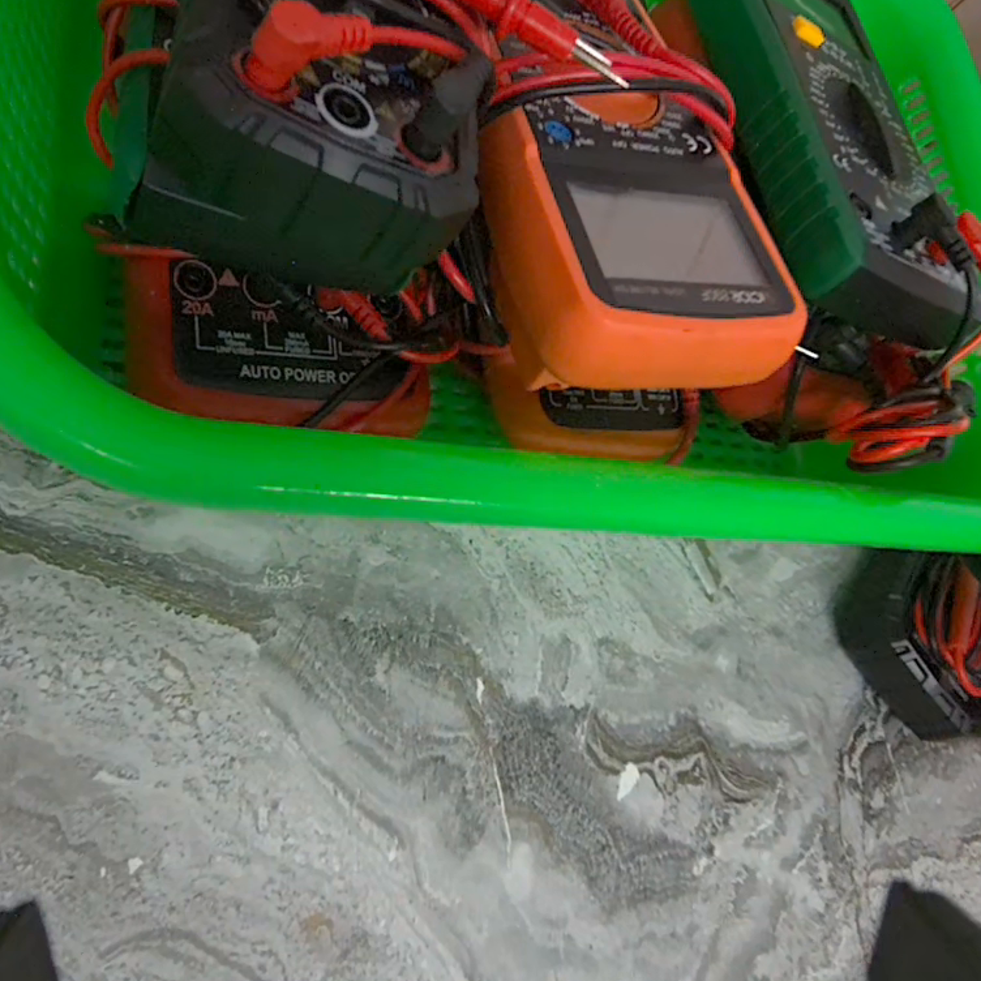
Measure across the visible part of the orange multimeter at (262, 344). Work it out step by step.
Real size ≈ 7.2 cm
Endpoints: (127, 329), (397, 359)
Size in the image = √((397 − 127)² + (359 − 329)²) = 272 px
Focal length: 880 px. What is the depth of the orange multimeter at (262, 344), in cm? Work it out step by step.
Distance = focal length × real size ÷ size in the image = 880 × 7.2 ÷ 272 = 23.3 cm
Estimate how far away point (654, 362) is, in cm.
22.7
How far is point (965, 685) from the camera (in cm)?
33.7
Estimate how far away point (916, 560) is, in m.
0.355
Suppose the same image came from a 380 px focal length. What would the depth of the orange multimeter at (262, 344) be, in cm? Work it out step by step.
Distance = focal length × real size ÷ size in the image = 380 × 7.2 ÷ 272 = 10.1 cm
